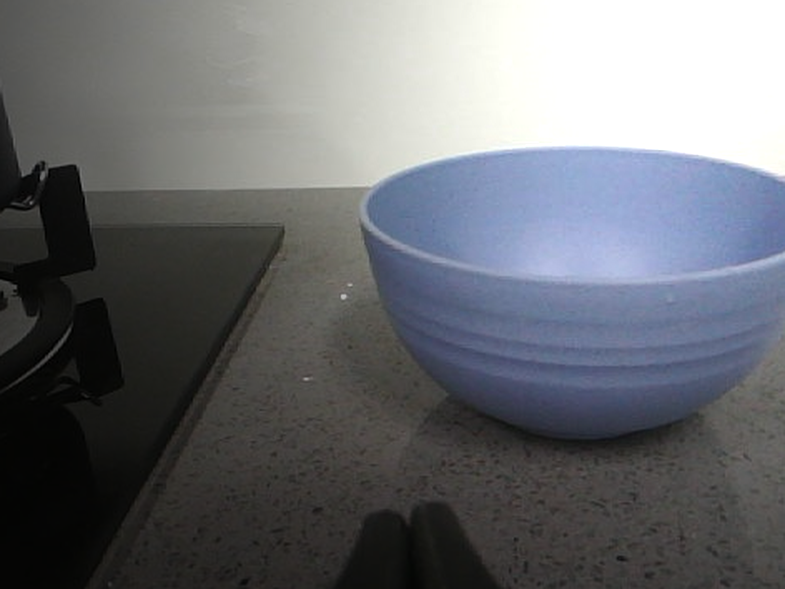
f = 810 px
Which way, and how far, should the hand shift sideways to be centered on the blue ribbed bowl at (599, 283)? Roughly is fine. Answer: right 0.05 metres
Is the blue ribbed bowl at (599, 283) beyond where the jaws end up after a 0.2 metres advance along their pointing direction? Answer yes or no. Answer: no
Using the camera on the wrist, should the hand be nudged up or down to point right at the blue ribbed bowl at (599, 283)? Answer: up
